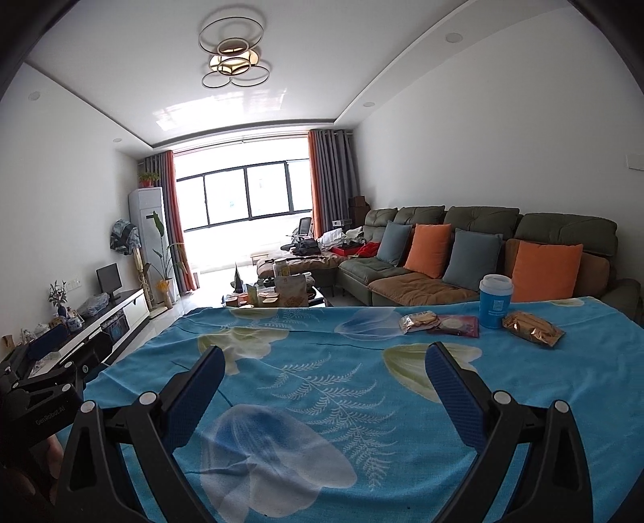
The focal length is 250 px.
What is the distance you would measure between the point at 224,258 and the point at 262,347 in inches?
192.90

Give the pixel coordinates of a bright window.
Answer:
(242, 197)

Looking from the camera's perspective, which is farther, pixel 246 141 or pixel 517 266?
pixel 246 141

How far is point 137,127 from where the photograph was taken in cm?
192.4

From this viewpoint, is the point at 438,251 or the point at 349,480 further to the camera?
the point at 438,251

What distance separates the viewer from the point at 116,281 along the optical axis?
2.104m

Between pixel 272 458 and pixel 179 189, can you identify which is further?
pixel 179 189

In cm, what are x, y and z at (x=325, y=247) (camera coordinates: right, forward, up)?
(1.5, 310.1, 39.5)

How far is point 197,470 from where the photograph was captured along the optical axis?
0.471 feet

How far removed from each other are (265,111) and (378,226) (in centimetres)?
214.2

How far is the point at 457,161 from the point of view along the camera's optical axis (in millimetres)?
1741

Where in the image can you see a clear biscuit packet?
[419, 322]

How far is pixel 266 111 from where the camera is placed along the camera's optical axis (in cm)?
265.9

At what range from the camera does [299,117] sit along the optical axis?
3.067 m

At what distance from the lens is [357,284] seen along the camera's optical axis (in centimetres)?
207.9

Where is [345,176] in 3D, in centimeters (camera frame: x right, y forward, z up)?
(35.1, 374.2, 165.5)

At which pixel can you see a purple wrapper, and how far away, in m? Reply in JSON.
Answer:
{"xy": [459, 325], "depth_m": 0.336}

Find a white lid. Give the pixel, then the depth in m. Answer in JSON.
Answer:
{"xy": [496, 284], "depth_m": 0.308}

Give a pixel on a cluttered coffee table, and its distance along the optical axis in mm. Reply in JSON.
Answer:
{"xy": [274, 297], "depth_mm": 1158}

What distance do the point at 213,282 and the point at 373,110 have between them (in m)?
3.710

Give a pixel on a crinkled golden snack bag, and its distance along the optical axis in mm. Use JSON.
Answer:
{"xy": [531, 328], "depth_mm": 257}

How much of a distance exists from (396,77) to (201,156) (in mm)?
3570

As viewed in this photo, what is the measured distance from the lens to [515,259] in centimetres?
107.5
